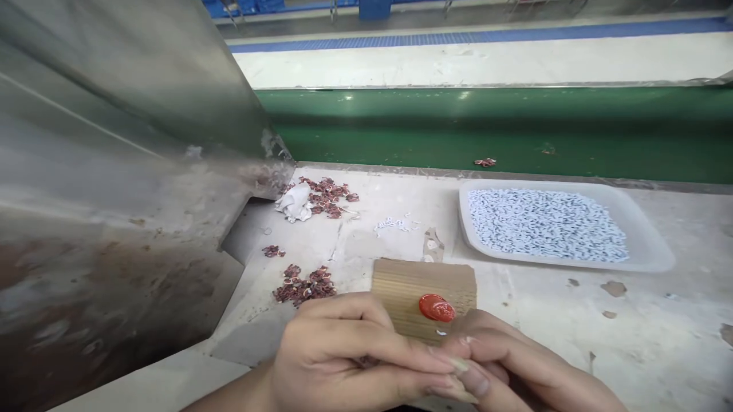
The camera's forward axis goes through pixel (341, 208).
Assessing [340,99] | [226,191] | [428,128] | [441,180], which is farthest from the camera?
[340,99]

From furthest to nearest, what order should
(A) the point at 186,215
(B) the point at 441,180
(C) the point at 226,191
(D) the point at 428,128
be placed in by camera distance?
(D) the point at 428,128 > (B) the point at 441,180 > (C) the point at 226,191 > (A) the point at 186,215

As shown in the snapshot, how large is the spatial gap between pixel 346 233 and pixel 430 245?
0.136m

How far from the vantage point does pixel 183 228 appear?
180 mm

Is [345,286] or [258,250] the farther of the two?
[258,250]

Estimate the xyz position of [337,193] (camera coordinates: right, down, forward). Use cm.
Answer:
(-0.7, -3.7, 34.1)

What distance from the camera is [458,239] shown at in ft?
0.950

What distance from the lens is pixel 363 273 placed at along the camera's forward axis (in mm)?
275

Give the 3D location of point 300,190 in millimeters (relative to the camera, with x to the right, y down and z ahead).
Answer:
(-67, -41, 300)

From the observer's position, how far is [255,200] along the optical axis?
0.363 m

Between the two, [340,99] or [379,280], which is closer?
[379,280]

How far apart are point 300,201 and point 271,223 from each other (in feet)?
0.281

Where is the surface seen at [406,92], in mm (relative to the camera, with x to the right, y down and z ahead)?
(190, -452, 530)

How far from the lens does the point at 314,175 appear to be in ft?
1.238

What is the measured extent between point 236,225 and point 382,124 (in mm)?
468

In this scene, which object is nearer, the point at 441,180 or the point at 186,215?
the point at 186,215

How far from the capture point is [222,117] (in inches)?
7.82

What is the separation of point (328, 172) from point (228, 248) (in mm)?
266

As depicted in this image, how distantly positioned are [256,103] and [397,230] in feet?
1.053

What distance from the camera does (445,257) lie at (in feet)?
0.909

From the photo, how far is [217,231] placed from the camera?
0.729 feet

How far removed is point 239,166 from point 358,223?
0.694 feet

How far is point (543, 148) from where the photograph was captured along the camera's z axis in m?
0.381
